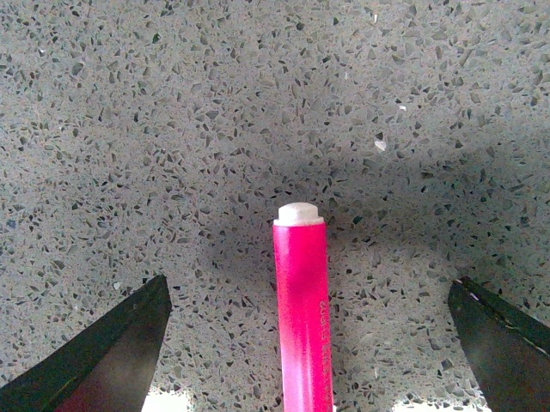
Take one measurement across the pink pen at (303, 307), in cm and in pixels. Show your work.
Actual size: about 1.5 cm
Edges: (278, 309), (328, 306)
Apparent size = sqrt((328 - 278)^2 + (309 - 306)^2) = 50 px
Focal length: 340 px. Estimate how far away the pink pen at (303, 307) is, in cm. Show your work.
Distance = focal length * actual size / apparent size = 340 * 1.5 / 50 = 10.2 cm
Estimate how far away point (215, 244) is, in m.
0.114
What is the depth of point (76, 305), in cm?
12.4
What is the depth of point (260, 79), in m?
0.109
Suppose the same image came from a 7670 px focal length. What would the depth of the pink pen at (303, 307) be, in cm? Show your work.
Distance = focal length * actual size / apparent size = 7670 * 1.5 / 50 = 230.1 cm
